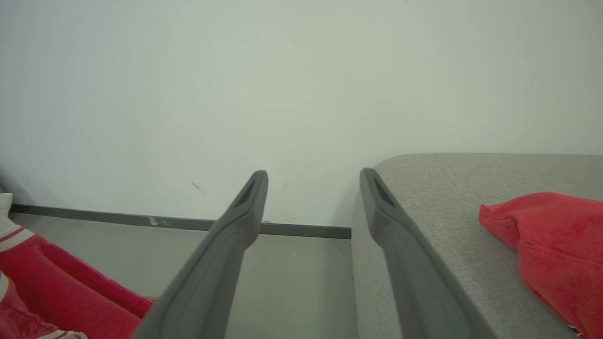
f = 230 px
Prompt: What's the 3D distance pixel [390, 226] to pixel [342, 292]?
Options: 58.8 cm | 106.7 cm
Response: 58.8 cm

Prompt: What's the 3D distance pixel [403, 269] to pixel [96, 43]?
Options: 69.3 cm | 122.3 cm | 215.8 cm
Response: 69.3 cm

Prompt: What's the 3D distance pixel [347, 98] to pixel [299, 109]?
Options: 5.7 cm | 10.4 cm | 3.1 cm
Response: 10.4 cm

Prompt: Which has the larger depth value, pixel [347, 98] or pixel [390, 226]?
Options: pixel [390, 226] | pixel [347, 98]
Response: pixel [347, 98]

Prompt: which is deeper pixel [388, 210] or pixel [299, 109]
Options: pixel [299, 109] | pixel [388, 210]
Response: pixel [299, 109]

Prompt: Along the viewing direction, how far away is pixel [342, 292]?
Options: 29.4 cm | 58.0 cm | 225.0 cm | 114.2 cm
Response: 58.0 cm

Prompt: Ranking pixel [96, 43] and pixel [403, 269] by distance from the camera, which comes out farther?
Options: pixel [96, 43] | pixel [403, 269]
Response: pixel [96, 43]

